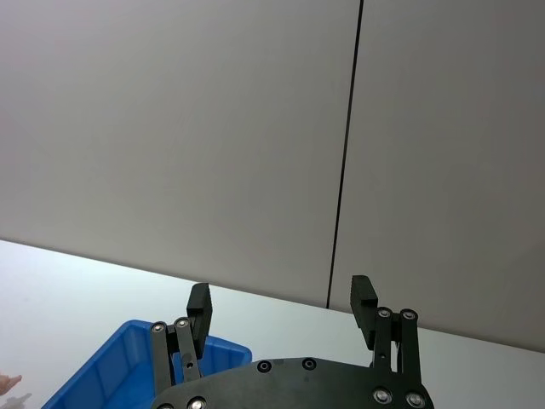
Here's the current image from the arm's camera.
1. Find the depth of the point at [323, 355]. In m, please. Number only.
0.482
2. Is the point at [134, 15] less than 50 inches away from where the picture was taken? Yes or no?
Yes.
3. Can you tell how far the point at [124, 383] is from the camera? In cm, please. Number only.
42.5
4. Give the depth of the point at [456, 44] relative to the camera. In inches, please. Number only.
15.3
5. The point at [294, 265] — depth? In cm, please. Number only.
56.8
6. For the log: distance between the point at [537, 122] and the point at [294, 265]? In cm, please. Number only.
38.3
